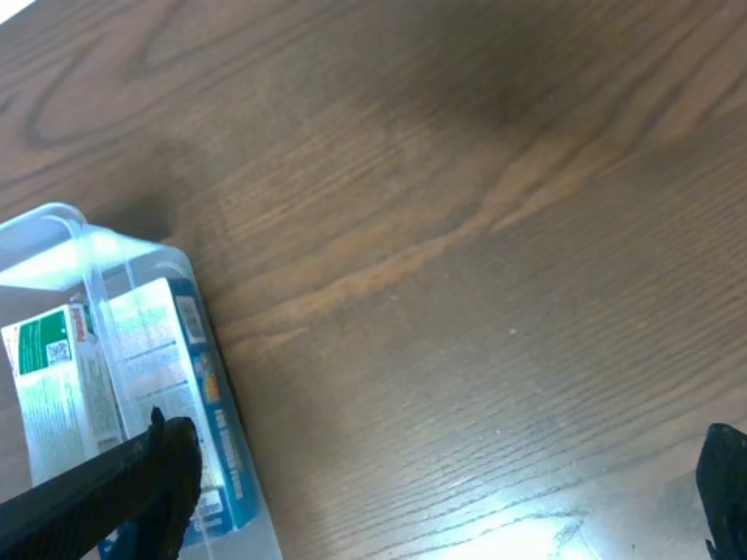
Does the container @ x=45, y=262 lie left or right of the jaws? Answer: left
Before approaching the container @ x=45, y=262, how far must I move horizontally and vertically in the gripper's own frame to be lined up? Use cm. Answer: left by 26.2 cm and down by 5.4 cm
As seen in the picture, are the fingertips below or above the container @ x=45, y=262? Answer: below
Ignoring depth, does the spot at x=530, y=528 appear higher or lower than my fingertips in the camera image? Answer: lower
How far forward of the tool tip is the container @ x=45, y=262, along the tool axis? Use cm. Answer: 22.4 cm
